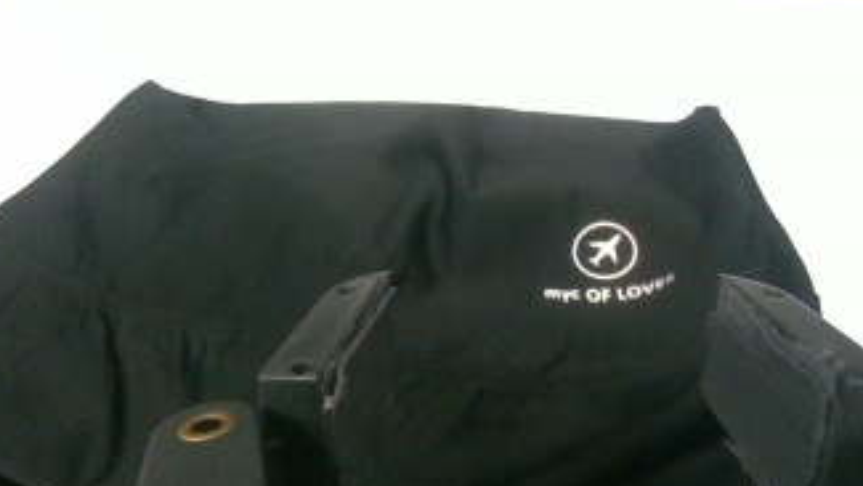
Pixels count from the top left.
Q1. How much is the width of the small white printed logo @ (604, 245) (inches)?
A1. About 0.9 inches

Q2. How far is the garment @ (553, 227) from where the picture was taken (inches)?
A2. About 8.7 inches

